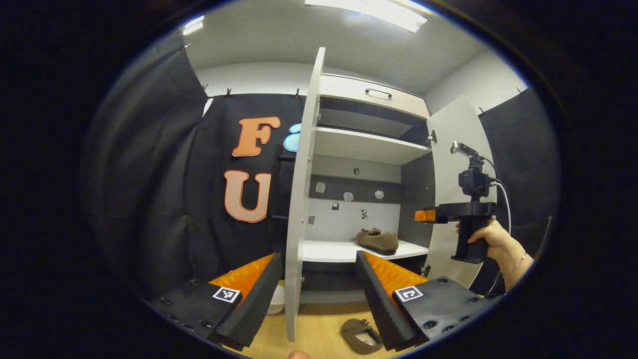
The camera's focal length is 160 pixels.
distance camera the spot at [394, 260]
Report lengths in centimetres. 56.4 centimetres
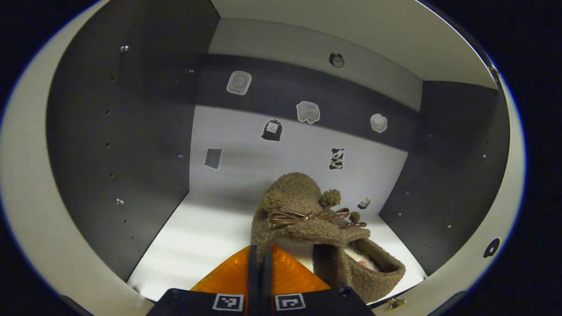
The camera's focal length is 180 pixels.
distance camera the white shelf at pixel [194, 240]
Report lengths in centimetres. 22.3 centimetres
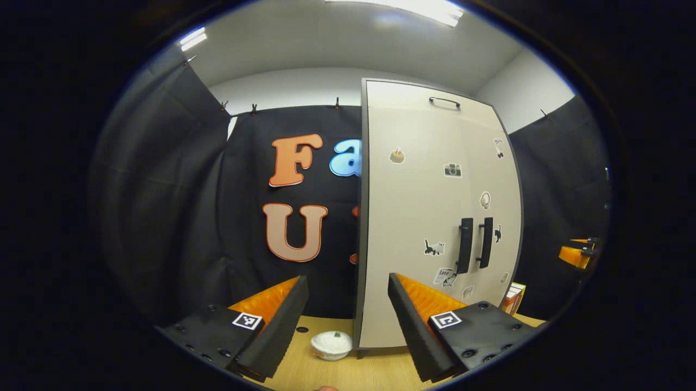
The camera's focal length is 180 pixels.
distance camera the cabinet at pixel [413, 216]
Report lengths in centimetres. 36.0 centimetres
